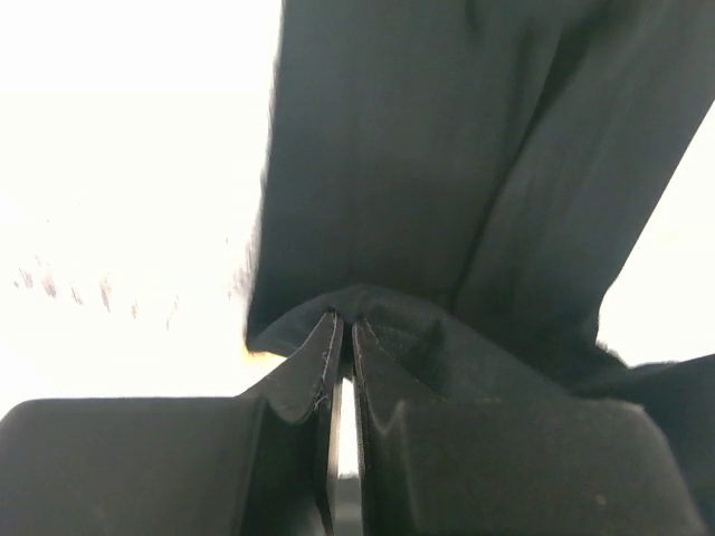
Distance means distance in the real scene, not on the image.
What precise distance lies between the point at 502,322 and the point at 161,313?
21.5 centimetres

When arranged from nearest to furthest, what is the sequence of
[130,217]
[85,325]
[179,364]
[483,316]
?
[130,217] → [85,325] → [179,364] → [483,316]

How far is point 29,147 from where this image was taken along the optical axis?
19.0 centimetres

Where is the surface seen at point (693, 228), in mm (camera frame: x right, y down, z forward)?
(237, -30, 297)

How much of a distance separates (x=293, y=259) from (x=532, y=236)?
0.145m

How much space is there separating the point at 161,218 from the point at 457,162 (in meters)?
0.155

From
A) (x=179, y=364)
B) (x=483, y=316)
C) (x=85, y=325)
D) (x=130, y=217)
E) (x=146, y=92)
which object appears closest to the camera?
(x=146, y=92)

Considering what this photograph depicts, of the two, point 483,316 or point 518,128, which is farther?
point 483,316

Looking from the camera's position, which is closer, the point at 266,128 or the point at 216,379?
the point at 266,128

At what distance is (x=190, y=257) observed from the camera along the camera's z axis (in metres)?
0.231

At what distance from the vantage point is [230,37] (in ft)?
0.608

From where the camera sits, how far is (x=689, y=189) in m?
0.279

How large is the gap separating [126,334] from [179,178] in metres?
0.099

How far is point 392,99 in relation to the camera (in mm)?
209

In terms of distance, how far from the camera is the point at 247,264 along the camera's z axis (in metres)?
0.240

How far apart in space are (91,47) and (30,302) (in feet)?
0.433

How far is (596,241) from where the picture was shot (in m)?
0.279

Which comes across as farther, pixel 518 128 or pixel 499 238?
pixel 499 238

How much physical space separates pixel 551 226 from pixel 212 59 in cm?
20.8

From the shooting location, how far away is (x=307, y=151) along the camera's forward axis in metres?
0.216

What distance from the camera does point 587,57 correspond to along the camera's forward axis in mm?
218

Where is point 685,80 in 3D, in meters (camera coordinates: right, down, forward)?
(0.184, -0.105, 0.237)

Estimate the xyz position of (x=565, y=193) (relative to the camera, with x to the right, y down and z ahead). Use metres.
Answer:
(0.128, -0.046, 0.257)
